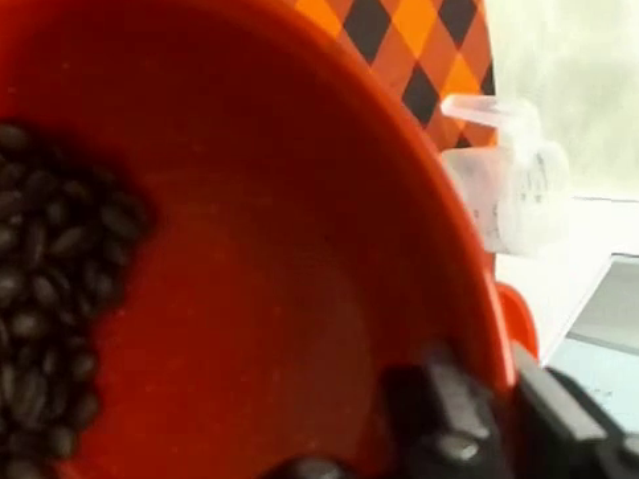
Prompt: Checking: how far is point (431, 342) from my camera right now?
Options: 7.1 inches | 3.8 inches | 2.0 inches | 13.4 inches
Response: 7.1 inches

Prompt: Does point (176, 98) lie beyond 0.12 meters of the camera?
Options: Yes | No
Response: Yes

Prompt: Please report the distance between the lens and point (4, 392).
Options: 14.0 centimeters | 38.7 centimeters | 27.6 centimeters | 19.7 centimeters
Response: 19.7 centimeters

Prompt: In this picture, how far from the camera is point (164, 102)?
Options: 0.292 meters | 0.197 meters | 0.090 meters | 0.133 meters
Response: 0.197 meters

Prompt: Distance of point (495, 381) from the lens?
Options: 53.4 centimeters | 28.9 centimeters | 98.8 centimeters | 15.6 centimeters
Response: 15.6 centimeters

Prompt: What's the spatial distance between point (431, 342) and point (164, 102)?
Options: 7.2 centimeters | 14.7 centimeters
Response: 7.2 centimeters

